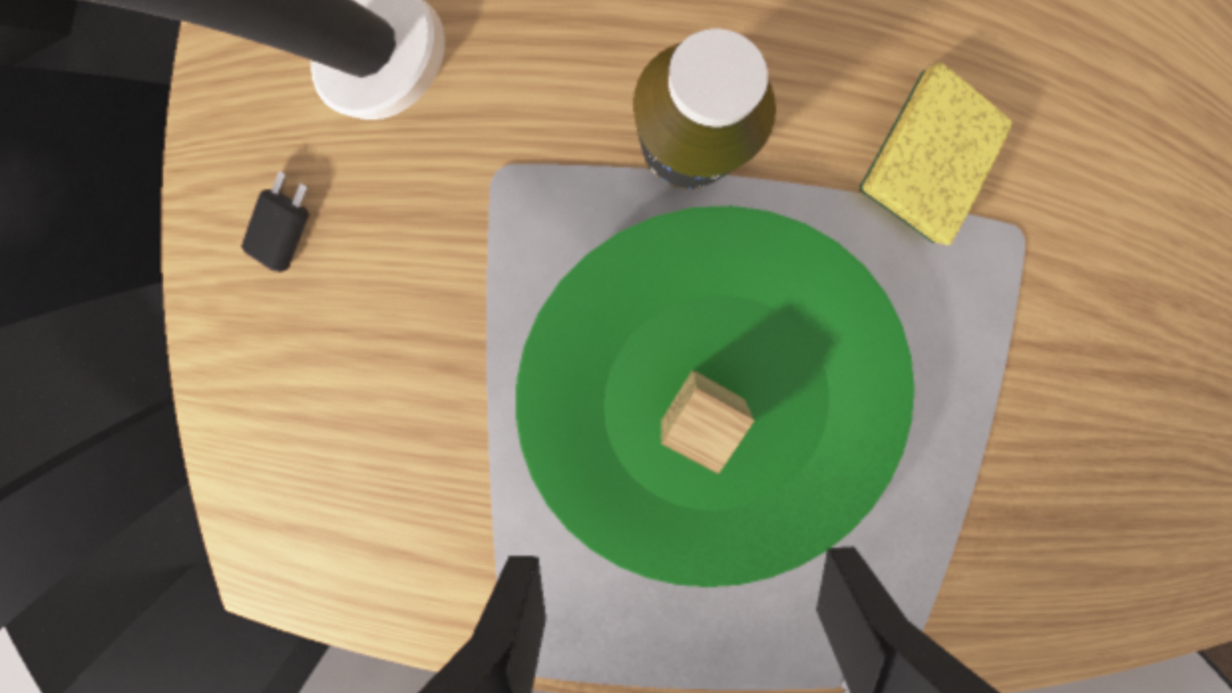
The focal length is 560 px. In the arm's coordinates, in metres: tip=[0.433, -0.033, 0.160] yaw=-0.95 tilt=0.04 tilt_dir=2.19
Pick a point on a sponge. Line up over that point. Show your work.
Sponge: pixel (936, 154)
Spot straight below the gripper: (667, 347)
Error right in the picture: about 0.161 m
Error up in the picture: about 0.126 m
Picture right, in the arm's axes = (cos(yaw), sin(yaw)) = (cos(-0.95), sin(-0.95)) = (0.582, -0.813)
Picture up, in the arm's axes = (-sin(yaw), cos(yaw)) = (0.813, 0.582)
Move = error right * picture right + error up * picture up = 0.161 * (0.582, -0.813) + 0.126 * (0.813, 0.582) = (0.196, -0.058) m
Target = tip + move = (0.433, -0.033) + (0.196, -0.058) = (0.629, -0.091) m
Length of the move = sqrt(0.196^2 + (-0.058)^2) = 0.204 m
Lined up before moving (within 0.02 m)? 0.204 >= 0.02, so no
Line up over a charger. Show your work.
Charger: pixel (275, 226)
Spot straight below the gripper: (667, 347)
Error right in the picture: about -0.260 m
Error up in the picture: about 0.094 m
Picture right, in the arm's axes = (cos(yaw), sin(yaw)) = (cos(-0.95), sin(-0.95)) = (0.582, -0.813)
Picture up, in the arm's axes = (-sin(yaw), cos(yaw)) = (0.813, 0.582)
Move = error right * picture right + error up * picture up = -0.260 * (0.582, -0.813) + 0.094 * (0.813, 0.582) = (-0.075, 0.266) m
Target = tip + move = (0.433, -0.033) + (-0.075, 0.266) = (0.358, 0.233) m
Length of the move = sqrt((-0.075)^2 + 0.266^2) = 0.276 m
Lined up before moving (within 0.02 m)? 0.276 >= 0.02, so no
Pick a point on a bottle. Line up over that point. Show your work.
Bottle: pixel (711, 96)
Spot straight below the gripper: (667, 347)
Error right in the picture: about 0.011 m
Error up in the picture: about 0.116 m
Picture right, in the arm's axes = (cos(yaw), sin(yaw)) = (cos(-0.95), sin(-0.95)) = (0.582, -0.813)
Picture up, in the arm's axes = (-sin(yaw), cos(yaw)) = (0.813, 0.582)
Move = error right * picture right + error up * picture up = 0.011 * (0.582, -0.813) + 0.116 * (0.813, 0.582) = (0.101, 0.059) m
Target = tip + move = (0.433, -0.033) + (0.101, 0.059) = (0.534, 0.026) m
Length of the move = sqrt(0.101^2 + 0.059^2) = 0.117 m
Lined up before moving (within 0.02 m)? 0.117 >= 0.02, so no
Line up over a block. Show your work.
Block: pixel (705, 423)
Spot straight below the gripper: (667, 347)
Error right in the picture: about 0.021 m
Error up in the picture: about -0.036 m
Picture right, in the arm's axes = (cos(yaw), sin(yaw)) = (cos(-0.95), sin(-0.95)) = (0.582, -0.813)
Picture up, in the arm's axes = (-sin(yaw), cos(yaw)) = (0.813, 0.582)
Move = error right * picture right + error up * picture up = 0.021 * (0.582, -0.813) + (-0.036) * (0.813, 0.582) = (-0.017, -0.038) m
Target = tip + move = (0.433, -0.033) + (-0.017, -0.038) = (0.416, -0.071) m
Length of the move = sqrt((-0.017)^2 + (-0.038)^2) = 0.042 m
Lined up before moving (within 0.02 m)? 0.042 >= 0.02, so no
